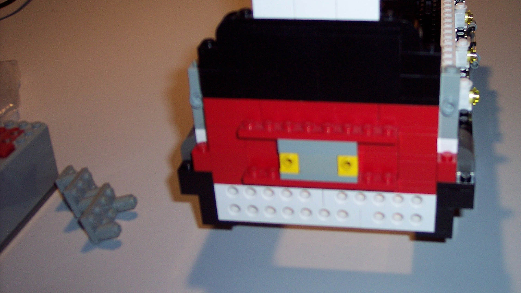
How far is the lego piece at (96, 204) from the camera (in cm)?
37.4
